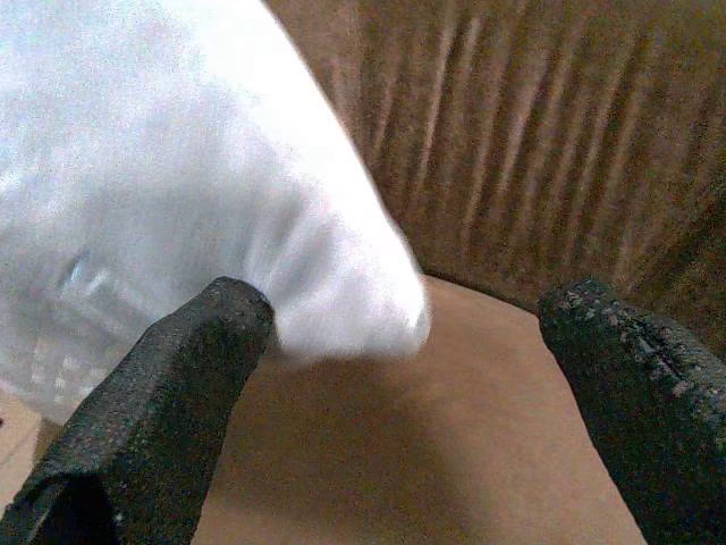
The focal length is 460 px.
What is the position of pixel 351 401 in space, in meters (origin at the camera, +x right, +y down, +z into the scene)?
(-0.010, 0.129, 0.440)

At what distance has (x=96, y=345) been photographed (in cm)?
11.4

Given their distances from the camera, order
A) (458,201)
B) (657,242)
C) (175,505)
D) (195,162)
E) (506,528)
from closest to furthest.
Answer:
1. (175,505)
2. (195,162)
3. (506,528)
4. (657,242)
5. (458,201)

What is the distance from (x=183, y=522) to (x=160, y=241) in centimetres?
5.8

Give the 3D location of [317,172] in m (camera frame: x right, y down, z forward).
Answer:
(-0.010, -0.021, 0.100)

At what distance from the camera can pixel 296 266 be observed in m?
0.10

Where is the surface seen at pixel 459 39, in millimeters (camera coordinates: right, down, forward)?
(107, -248, 498)

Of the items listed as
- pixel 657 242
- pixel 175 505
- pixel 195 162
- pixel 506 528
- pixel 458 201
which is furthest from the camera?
pixel 458 201

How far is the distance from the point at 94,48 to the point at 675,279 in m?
0.51

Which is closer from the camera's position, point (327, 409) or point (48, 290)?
point (48, 290)

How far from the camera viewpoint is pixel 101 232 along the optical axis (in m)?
0.10

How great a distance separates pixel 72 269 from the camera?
10.0 centimetres

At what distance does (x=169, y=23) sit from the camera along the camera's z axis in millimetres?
99

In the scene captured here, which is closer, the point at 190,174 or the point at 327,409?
the point at 190,174

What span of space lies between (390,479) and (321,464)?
6.0cm

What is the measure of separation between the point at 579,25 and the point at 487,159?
157mm

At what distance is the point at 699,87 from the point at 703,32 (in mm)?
52

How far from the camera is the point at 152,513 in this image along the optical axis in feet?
0.20

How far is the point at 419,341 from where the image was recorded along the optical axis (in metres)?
0.10

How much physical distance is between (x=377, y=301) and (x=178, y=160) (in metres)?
0.05

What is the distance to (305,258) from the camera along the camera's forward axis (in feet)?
0.33

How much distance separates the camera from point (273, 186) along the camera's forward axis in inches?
3.87

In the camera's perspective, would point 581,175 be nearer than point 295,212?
No
